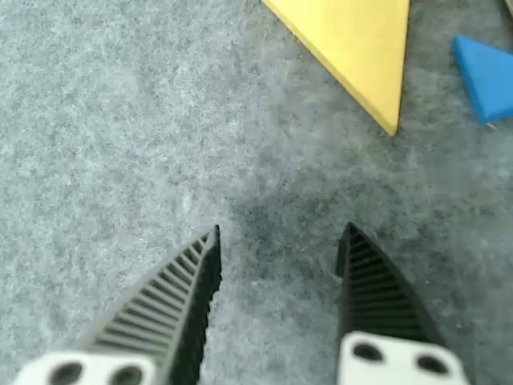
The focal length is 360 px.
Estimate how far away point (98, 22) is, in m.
0.17
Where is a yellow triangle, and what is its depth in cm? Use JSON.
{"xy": [353, 39], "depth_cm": 13.1}
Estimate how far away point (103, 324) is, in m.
0.08
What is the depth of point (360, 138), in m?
0.13
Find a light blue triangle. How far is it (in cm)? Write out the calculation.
Location: (485, 76)
Opposite edges: (480, 42), (500, 118)
Span in pixels = √((500 − 480)² + (118 − 42)²) = 79 px
Physical span ≈ 2.6 cm
Distance = focal length × physical span / span in pixels = 360 × 2.6 / 79 = 11.8 cm
